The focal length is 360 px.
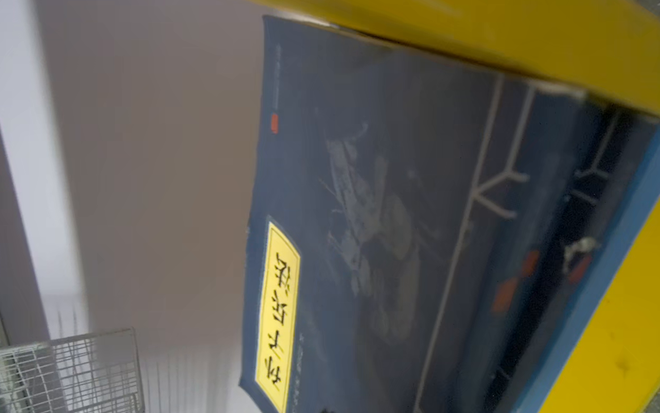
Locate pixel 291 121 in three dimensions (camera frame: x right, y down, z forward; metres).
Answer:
(-0.013, -0.029, 0.138)

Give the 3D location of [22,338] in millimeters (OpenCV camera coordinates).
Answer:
(-304, 128, 415)

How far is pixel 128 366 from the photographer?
482 millimetres

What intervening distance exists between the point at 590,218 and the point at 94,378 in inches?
21.62

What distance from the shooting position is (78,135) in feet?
1.191

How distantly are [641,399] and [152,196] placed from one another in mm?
437

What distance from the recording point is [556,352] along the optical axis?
0.274 ft

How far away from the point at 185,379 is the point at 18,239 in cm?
26.1

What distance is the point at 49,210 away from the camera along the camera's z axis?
38.3 centimetres

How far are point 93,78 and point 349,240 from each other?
336mm

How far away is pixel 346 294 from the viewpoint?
0.104 m

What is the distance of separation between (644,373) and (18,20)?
18.69 inches

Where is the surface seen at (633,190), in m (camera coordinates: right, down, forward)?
(0.065, -0.003, 0.066)

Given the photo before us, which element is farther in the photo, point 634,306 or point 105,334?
point 105,334

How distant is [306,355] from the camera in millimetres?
140

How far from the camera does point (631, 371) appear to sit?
0.168 metres

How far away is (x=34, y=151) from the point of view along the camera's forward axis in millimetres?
358

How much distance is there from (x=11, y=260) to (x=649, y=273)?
51.0 centimetres

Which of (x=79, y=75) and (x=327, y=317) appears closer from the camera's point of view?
(x=327, y=317)

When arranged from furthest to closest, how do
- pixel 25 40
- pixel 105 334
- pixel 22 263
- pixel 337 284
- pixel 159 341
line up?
1. pixel 159 341
2. pixel 105 334
3. pixel 22 263
4. pixel 25 40
5. pixel 337 284

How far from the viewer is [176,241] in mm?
438

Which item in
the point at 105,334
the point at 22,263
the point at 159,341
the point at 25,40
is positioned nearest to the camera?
the point at 25,40

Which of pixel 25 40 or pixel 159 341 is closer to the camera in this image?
pixel 25 40
